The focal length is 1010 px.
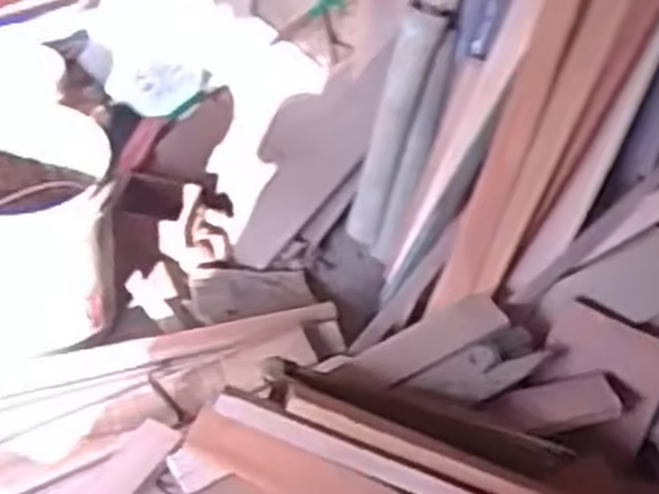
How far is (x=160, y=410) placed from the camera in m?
1.618

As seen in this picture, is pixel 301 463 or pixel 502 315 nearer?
pixel 301 463

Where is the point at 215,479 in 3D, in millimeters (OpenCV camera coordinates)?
(-162, 332, 1430)

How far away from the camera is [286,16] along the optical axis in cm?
219.0

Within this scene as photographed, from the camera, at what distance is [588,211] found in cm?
180.1

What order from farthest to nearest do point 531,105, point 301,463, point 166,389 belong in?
point 531,105, point 166,389, point 301,463

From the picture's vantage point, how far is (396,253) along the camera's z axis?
1.983m

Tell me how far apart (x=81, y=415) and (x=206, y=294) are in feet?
1.232

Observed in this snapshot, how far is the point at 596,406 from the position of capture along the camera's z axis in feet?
5.381

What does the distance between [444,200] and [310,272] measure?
30.2 cm

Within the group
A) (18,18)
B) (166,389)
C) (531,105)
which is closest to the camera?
(166,389)

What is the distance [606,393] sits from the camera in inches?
65.04

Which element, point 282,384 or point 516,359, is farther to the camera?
point 516,359

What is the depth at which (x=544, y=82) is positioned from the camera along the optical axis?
5.934 ft

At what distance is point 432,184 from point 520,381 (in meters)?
0.471

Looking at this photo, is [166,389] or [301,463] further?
[166,389]

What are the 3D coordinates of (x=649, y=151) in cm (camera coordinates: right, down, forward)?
(56.4, -16.8, 180.8)

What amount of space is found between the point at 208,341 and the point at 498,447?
1.756ft

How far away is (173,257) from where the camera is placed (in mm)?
2013

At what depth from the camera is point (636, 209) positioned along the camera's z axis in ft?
5.866

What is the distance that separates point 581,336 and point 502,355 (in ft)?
0.489

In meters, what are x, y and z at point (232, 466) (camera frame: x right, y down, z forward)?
(-0.138, 0.314, 1.432)

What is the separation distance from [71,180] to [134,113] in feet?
2.256
